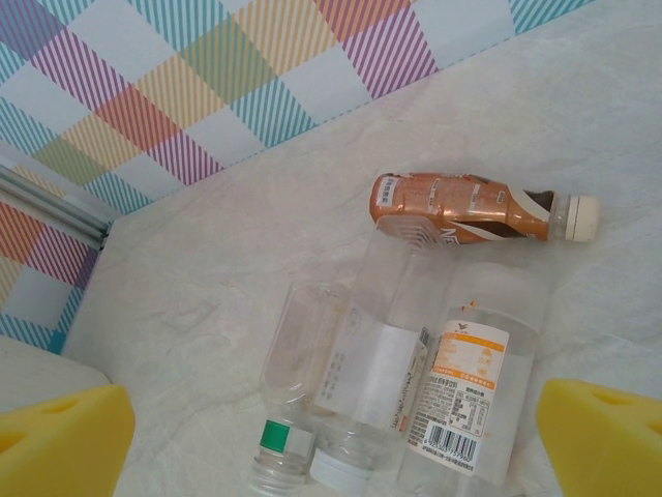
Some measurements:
Operator: If you kept only the pixel columns with index above width / 2, would the brown bottle at (472, 209) still be visible?
Robot: Yes
Operator: Would shifting the green tag at (274, 435) a little to the right in the picture bring it closer to the brown bottle at (472, 209) there?
Robot: Yes
